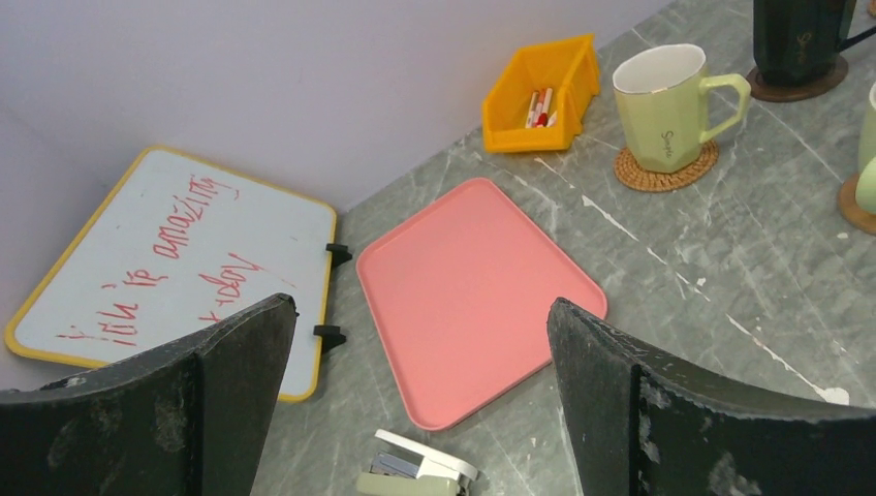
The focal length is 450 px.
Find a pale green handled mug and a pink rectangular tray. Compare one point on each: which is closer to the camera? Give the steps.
Pale green handled mug: at (674, 136), depth ≈ 43.7 cm
Pink rectangular tray: at (466, 273), depth ≈ 52.9 cm
Compare the depths: 43.7 < 52.9
Closer to the camera: pale green handled mug
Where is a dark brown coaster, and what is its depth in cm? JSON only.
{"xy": [858, 221], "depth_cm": 36.2}
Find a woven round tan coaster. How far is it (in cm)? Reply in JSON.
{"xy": [639, 180], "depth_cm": 49.9}
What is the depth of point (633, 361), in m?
0.089
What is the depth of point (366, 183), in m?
0.747
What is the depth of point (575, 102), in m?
0.592
